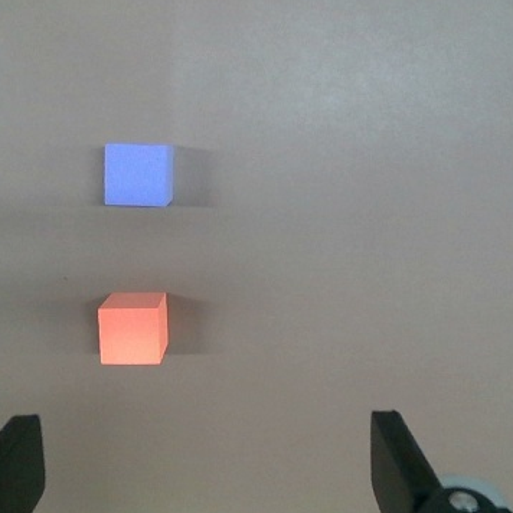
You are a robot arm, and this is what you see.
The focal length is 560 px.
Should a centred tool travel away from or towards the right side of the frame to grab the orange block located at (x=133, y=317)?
away from
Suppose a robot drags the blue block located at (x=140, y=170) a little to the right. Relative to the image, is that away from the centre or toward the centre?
toward the centre
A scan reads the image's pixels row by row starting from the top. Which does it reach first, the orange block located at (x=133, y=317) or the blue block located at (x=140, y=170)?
the blue block
